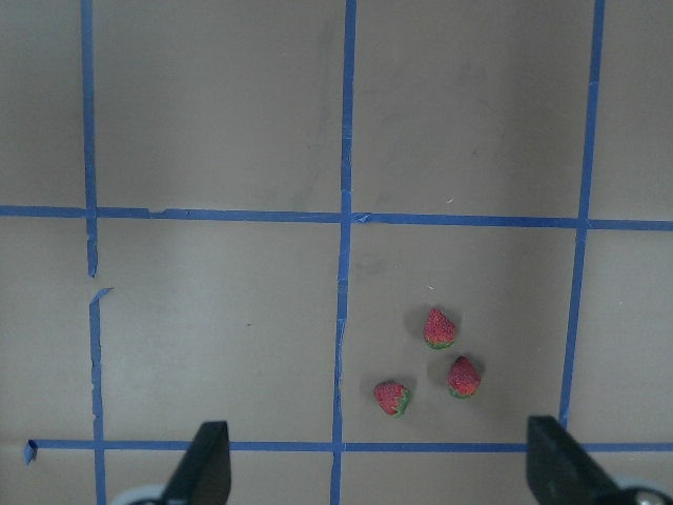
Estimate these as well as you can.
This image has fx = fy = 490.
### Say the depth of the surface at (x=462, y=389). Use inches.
18.5 inches

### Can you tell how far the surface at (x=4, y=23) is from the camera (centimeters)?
44.2 centimeters

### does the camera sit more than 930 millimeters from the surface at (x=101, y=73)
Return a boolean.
false

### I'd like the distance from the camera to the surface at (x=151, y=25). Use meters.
0.446 meters

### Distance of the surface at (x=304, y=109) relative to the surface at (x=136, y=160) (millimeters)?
166 millimeters

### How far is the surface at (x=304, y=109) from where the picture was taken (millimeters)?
460 millimeters

